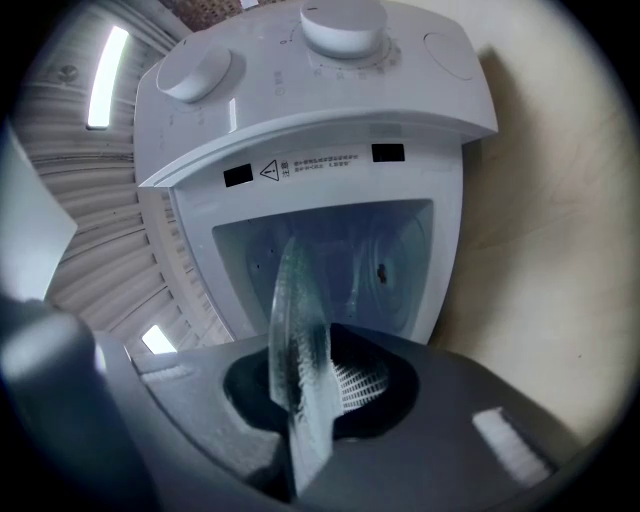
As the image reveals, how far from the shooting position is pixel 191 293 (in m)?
1.433

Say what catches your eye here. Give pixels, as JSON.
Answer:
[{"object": "glass turntable plate", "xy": [287, 300]}, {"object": "open microwave", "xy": [330, 150]}]

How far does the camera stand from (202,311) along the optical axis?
1.552 m

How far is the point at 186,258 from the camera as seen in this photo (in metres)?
1.645
